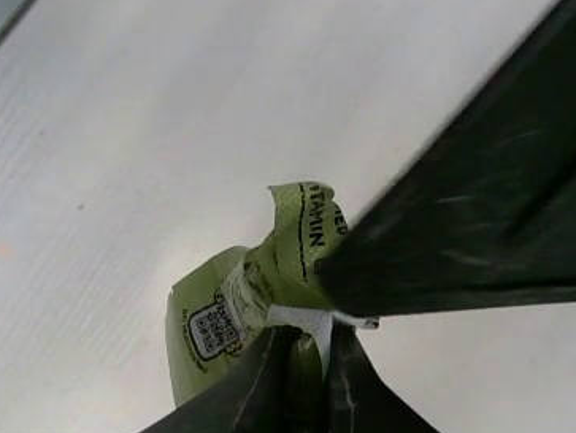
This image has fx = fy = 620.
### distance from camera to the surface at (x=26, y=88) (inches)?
Roughly 12.1 inches from the viewpoint.

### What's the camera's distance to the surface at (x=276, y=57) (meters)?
0.344 meters, roughly.

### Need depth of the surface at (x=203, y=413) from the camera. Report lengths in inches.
Roughly 3.5 inches.

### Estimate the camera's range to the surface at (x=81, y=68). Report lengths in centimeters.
It's 31.4 centimeters away.

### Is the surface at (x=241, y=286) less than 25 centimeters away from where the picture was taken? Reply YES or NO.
YES

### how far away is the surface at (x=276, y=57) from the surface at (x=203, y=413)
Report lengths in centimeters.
27.8 centimeters or so.

